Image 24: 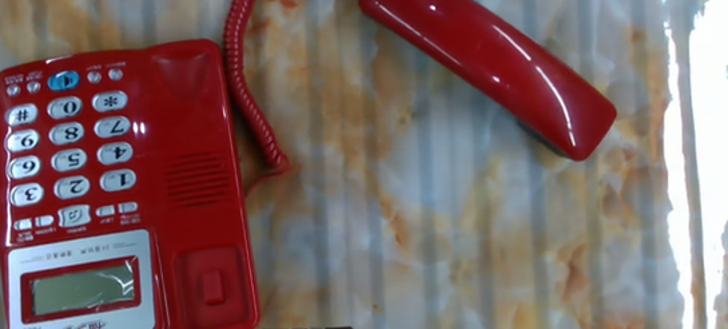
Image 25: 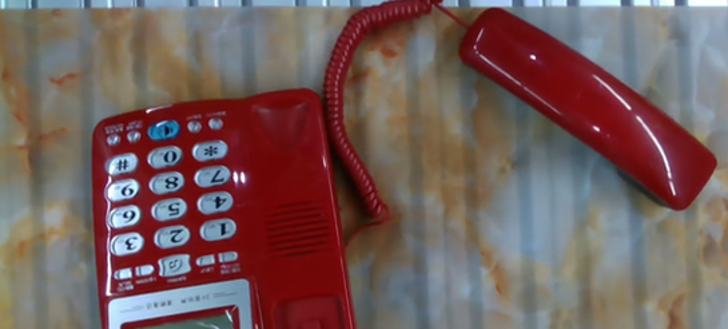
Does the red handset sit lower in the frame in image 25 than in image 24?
yes
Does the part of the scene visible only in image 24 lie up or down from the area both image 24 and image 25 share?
down
